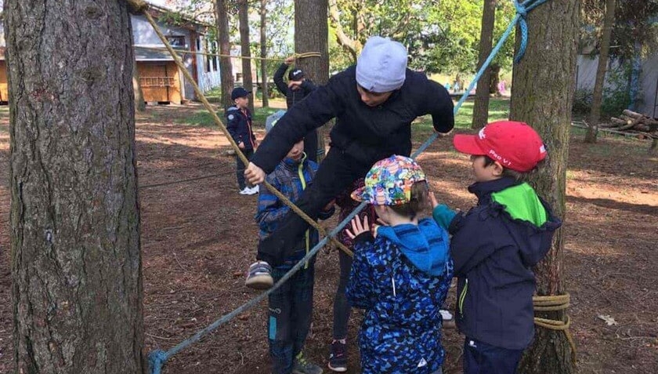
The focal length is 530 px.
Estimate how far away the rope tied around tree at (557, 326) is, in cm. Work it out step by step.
Endpoints: (566, 293), (574, 365)
Real size ≈ 34.2 cm
Size in pixels = √((574 − 566)² + (365 − 293)²) = 72 px
Depth = focal length × real size ÷ size in pixels = 530 × 34.2 ÷ 72 = 251.8 cm
